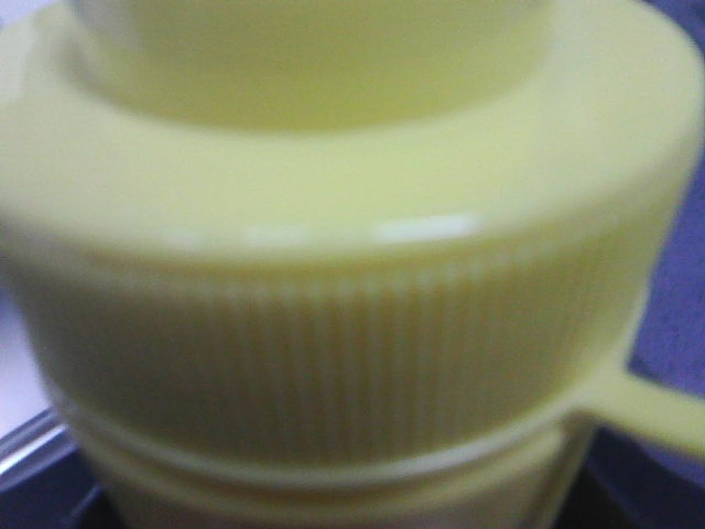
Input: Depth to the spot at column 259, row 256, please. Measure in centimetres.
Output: approx. 6.7 centimetres
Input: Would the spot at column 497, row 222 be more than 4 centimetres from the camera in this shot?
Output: yes
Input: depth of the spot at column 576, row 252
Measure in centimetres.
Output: approx. 9.3 centimetres
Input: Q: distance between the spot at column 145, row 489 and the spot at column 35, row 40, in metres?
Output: approx. 0.174 metres
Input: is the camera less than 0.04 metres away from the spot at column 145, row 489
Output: no
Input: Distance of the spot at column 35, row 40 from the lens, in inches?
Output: approx. 7.2 inches
